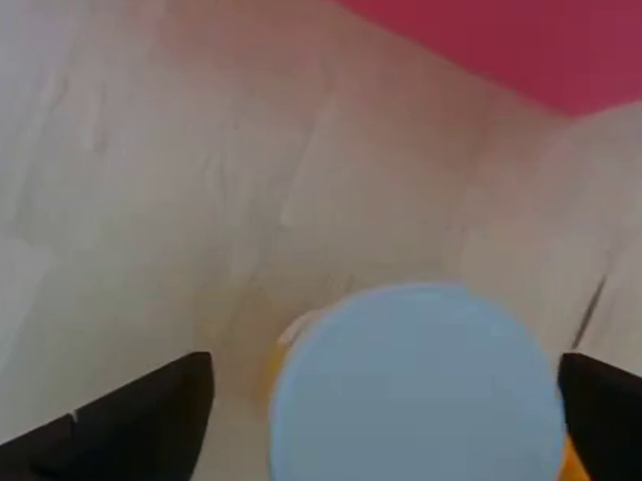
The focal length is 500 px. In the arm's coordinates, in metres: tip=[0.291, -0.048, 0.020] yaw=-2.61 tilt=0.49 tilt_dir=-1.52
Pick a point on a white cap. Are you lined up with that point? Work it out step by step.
White cap: at (418, 421)
Where the gripper would land: (368, 373)
Gap right in the image ~ -0.006 m (as if seen from straight overhead; perspective puts the point's pixel right of the landing spot)
Gap up in the image ~ -0.002 m
Image right, in the arm's axes = (cos(yaw), sin(yaw)) = (cos(-2.61), sin(-2.61)) = (-0.862, -0.507)
Image up, in the arm's axes = (-sin(yaw), cos(yaw)) = (0.507, -0.862)
Move = gap right * image right + gap up * image up = -0.006 * (-0.862, -0.507) + (-0.002) * (0.507, -0.862) = (0.004, 0.005) m
Goal = tip + move = (0.291, -0.048) + (0.004, 0.005) = (0.295, -0.043) m
Distance to move = sqrt(0.004**2 + 0.005**2) = 0.006 m
Lined up (within 0.02 m)? 0.006 < 0.02, so yes
